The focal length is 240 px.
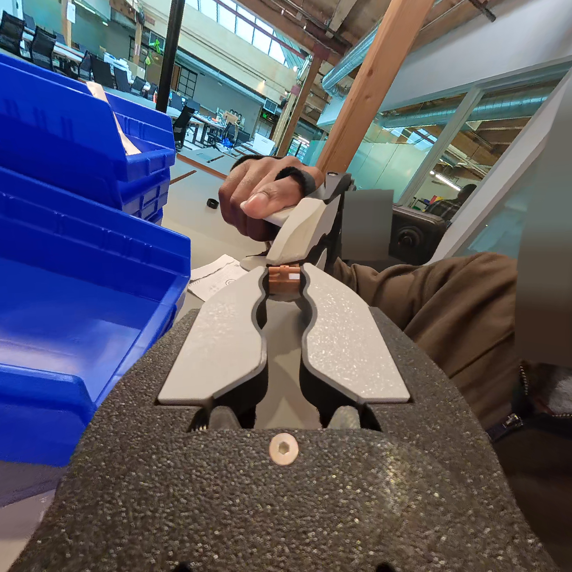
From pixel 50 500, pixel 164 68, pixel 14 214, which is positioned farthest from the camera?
pixel 164 68

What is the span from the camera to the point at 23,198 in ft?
0.85

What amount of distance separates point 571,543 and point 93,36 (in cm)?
808.7

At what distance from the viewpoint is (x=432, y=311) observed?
351 mm

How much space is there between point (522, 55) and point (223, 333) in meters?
3.41

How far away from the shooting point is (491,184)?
2.12m

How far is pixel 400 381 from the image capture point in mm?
67

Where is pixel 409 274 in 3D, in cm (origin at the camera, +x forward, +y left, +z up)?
(41.3, -21.2, 1.9)

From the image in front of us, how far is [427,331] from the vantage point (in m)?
0.34

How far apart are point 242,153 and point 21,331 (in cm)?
503.2

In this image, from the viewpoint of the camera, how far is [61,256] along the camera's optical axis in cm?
28.8

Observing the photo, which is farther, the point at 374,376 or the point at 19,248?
the point at 19,248

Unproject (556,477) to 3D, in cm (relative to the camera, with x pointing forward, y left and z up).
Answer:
(20.1, -22.7, -16.1)

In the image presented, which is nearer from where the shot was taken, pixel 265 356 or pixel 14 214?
pixel 265 356

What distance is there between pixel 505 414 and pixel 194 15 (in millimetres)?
7773

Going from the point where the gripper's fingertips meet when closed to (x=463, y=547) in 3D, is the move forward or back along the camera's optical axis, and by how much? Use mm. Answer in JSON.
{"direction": "back", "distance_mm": 106}

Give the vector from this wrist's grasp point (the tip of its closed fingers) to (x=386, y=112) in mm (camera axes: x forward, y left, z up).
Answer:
(4483, -1933, 3336)

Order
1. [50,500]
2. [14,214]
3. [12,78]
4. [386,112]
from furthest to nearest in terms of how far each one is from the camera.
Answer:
[386,112] → [14,214] → [12,78] → [50,500]

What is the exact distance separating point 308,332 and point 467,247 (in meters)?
2.80

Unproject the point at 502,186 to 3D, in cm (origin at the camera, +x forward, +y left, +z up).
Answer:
(200.5, -180.6, 82.8)

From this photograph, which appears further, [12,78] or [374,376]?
[12,78]

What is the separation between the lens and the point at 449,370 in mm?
306

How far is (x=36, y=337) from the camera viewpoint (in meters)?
0.23

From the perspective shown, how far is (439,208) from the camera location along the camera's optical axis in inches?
107.91

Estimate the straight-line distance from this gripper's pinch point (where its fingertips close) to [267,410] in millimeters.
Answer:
227

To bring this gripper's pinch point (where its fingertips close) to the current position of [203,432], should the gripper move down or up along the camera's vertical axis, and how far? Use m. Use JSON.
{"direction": "down", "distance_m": 0.042}

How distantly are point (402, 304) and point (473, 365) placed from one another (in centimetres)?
13.1
